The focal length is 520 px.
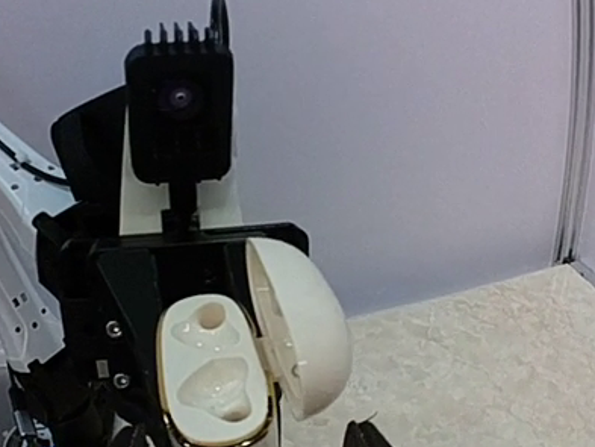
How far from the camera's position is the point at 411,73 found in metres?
0.653

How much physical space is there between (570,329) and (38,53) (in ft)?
2.572

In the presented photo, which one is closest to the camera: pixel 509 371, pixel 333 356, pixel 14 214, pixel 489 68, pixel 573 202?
pixel 333 356

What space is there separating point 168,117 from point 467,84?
23.74 inches

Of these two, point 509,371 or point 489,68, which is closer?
point 509,371

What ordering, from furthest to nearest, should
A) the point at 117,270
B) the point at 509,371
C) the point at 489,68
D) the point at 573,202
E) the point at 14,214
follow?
the point at 573,202 > the point at 489,68 > the point at 509,371 > the point at 14,214 > the point at 117,270

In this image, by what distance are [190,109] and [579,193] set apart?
787 mm

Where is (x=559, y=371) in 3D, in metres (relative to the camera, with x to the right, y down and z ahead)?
(0.333, 0.190, 0.582)

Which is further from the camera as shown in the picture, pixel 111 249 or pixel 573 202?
pixel 573 202

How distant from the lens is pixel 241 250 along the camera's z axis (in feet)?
0.596

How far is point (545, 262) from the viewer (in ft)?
2.787

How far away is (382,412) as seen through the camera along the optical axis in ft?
1.869

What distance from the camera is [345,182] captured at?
702 mm

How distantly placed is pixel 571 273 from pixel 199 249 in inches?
29.60

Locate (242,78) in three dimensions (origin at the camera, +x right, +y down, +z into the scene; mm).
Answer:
(-65, -177, 612)

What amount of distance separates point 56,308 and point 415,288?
545mm

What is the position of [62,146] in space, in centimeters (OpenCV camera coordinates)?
(-13.1, -4.2, 26.6)

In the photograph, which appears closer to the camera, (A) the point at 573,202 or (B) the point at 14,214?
(B) the point at 14,214

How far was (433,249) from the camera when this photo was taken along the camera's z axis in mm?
782

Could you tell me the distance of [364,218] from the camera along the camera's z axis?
2.405ft

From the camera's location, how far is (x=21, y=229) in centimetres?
31.7

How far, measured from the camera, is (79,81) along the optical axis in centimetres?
57.2

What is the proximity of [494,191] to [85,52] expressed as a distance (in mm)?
615
